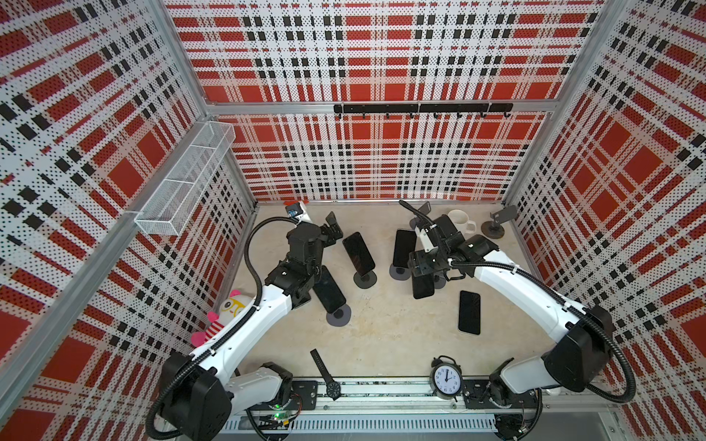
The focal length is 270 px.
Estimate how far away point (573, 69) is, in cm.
82.6
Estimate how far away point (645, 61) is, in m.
0.646
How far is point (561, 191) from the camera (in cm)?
92.9
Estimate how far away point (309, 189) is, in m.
1.241
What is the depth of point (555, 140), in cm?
96.0
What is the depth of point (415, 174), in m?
1.187
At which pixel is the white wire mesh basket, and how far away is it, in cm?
(167, 211), 69.4 cm
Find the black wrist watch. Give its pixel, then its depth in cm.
(333, 388), 75.6 cm
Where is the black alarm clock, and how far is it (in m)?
(445, 378), 0.755 m
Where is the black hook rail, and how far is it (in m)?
(482, 108), 0.896 m
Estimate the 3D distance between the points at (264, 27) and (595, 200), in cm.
107.1
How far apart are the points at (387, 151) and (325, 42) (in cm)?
43.4
